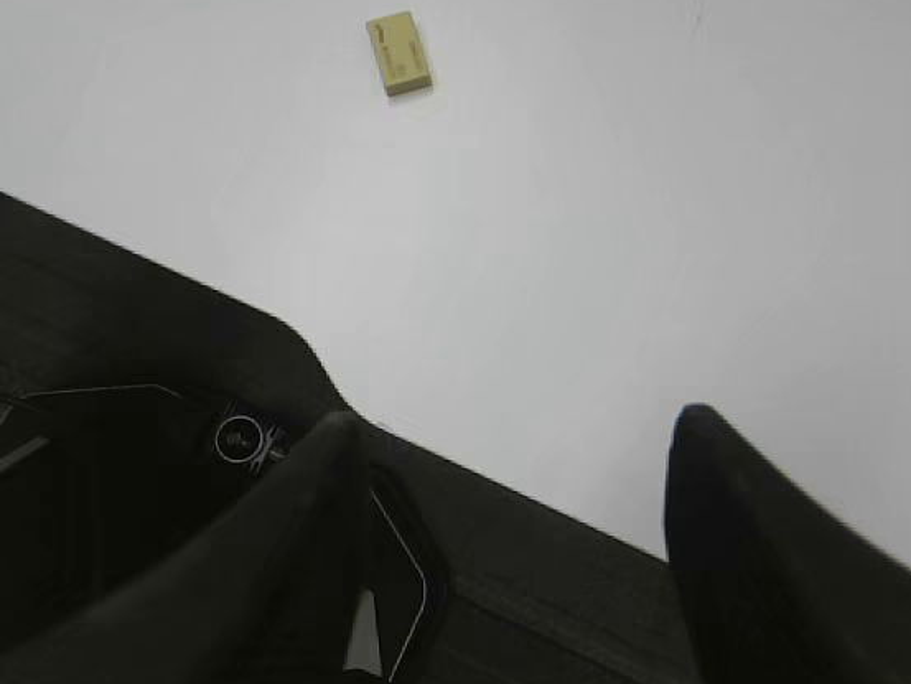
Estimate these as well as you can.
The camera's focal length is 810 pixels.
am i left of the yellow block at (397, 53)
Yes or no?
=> no
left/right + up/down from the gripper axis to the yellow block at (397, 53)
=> left 0.050 m; up 0.025 m
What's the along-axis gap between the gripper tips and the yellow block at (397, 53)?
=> 0.277 m
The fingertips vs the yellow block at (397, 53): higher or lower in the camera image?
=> lower
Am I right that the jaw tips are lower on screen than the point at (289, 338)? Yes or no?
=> yes
